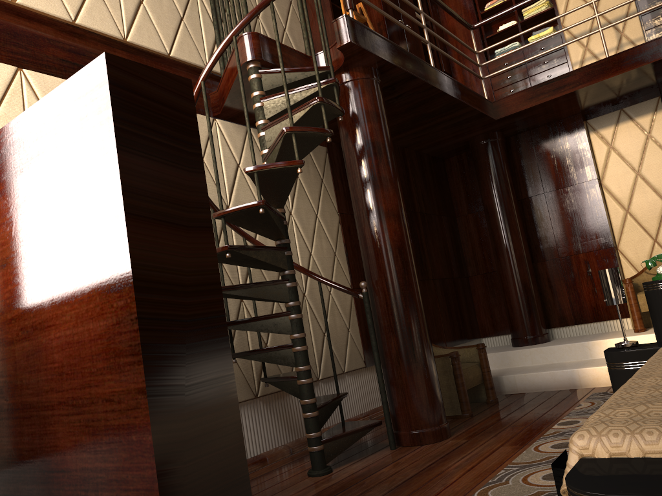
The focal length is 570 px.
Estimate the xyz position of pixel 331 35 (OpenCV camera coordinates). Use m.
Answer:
(0.00, -1.72, 4.63)

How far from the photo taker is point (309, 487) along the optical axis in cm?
266

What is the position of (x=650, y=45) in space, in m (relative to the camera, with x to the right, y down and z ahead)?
(2.34, -1.48, 4.19)

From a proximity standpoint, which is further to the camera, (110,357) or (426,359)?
(426,359)

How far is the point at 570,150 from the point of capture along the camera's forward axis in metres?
5.12

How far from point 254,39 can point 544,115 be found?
2914mm

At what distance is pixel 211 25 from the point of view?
383 centimetres

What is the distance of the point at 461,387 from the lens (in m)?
3.71

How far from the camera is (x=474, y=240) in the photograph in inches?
222

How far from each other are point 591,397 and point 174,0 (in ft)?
11.9

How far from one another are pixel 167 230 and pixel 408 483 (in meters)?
1.56

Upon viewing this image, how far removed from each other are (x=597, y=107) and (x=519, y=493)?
3989 mm

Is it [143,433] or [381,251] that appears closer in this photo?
[143,433]

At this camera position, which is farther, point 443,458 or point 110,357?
point 443,458

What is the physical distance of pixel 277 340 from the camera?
365 centimetres

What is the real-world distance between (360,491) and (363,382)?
1886 millimetres

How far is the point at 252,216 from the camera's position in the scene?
109 inches

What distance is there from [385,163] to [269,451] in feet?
6.00

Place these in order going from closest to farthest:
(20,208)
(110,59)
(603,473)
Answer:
(603,473)
(110,59)
(20,208)

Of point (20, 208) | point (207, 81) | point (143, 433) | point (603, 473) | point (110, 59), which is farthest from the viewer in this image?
point (207, 81)

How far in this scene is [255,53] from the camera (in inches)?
123

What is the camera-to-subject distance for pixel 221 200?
2723mm

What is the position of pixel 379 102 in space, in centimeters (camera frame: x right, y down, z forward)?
(29, -88, 345)
